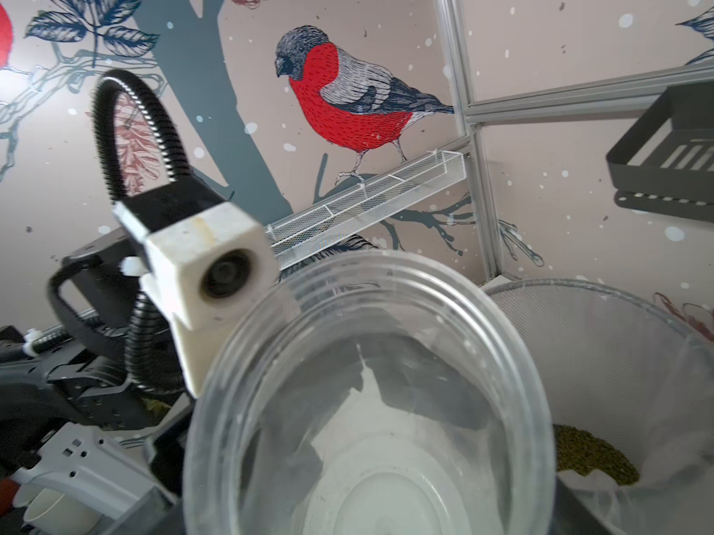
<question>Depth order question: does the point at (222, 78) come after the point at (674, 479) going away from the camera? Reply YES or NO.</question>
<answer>YES.</answer>
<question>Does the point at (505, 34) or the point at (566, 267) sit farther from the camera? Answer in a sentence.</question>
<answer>The point at (566, 267) is more distant.</answer>
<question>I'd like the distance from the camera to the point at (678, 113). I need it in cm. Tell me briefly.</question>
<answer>Approximately 33.1 cm.</answer>
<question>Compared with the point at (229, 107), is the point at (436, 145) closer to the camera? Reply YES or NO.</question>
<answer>NO.</answer>
